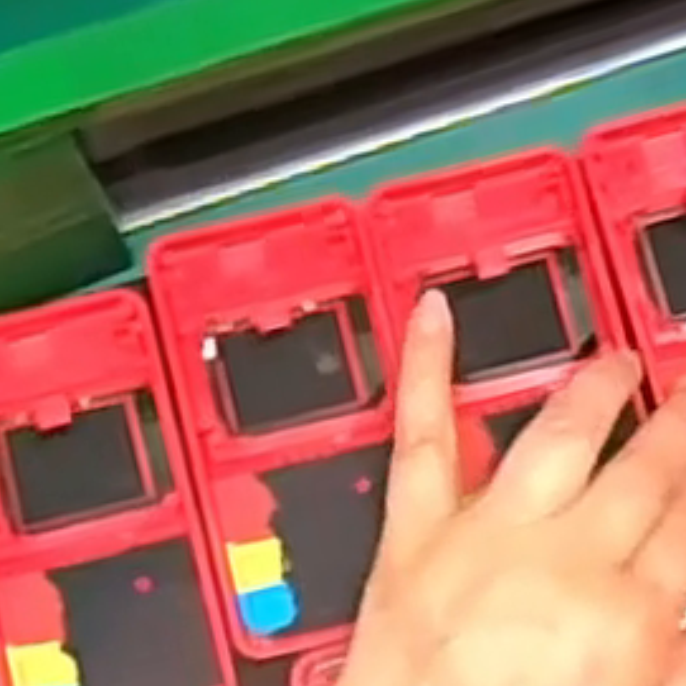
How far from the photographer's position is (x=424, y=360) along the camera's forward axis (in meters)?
0.41

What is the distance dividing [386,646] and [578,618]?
0.05 metres

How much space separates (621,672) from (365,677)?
0.203ft

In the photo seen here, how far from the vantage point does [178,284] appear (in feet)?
1.52

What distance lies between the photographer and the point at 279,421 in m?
0.46

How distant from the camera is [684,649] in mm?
386

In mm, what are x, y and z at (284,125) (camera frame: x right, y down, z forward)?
(-18, -69, 526)

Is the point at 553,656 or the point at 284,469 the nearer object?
the point at 553,656

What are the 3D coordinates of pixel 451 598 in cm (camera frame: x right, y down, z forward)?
(2.6, 6.1, 37.8)

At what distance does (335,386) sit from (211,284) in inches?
1.83

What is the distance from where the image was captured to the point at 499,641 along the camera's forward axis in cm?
36.6

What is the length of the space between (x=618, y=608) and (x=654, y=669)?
0.059 ft

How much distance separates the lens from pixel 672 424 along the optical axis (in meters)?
0.42

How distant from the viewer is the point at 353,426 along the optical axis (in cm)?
45.1

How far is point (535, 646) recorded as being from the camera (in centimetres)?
36.6

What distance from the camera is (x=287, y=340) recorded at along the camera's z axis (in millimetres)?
464

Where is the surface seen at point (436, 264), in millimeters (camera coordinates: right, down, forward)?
(27, -22, 460)

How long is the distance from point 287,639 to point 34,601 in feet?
0.23
